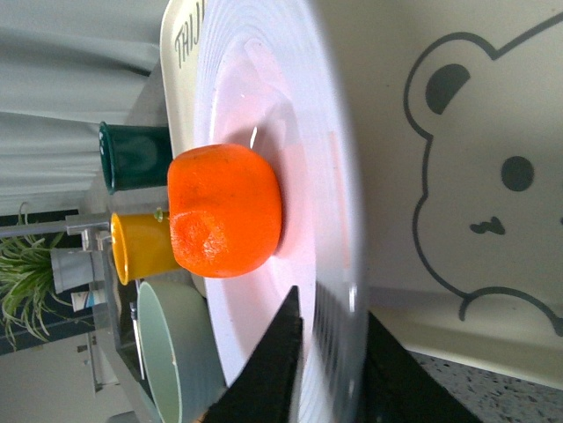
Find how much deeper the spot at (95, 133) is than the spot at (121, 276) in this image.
~26.6 centimeters.
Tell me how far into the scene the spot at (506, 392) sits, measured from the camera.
~11.7 centimeters.
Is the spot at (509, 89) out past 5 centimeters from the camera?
Yes.
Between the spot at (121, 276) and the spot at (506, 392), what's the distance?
~35.1 centimeters.
